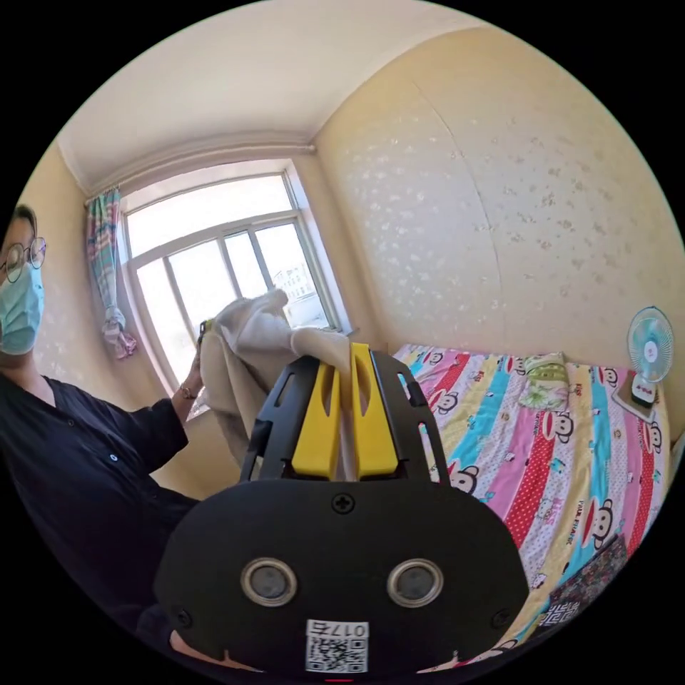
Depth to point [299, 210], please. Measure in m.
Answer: It's 1.589 meters away.
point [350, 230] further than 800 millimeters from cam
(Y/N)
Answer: Y
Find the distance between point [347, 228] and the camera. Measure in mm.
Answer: The camera is 1635 millimeters from point [347, 228].
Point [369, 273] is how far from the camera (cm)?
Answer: 170.5 centimeters or so.
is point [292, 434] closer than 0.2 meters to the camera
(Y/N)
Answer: Y
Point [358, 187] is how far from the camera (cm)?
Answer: I'd say 130.9 centimeters.
